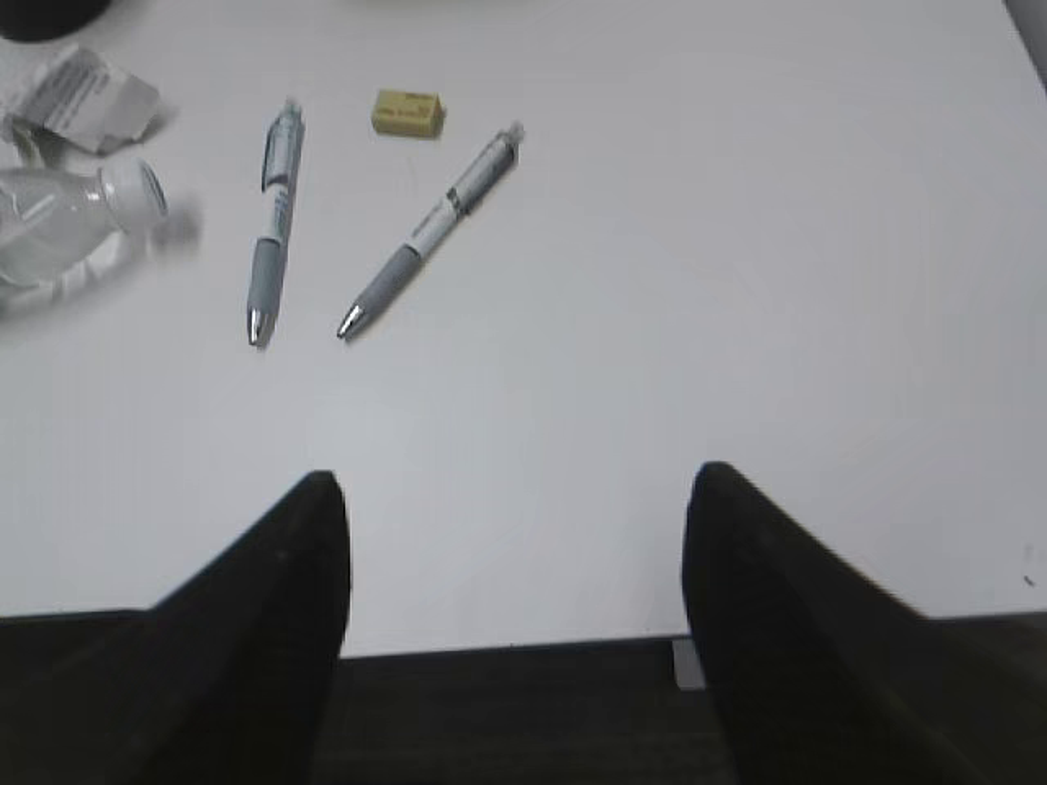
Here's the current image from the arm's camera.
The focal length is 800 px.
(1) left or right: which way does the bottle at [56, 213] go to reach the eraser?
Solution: Right.
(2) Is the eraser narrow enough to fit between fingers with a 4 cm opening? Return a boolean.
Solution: True
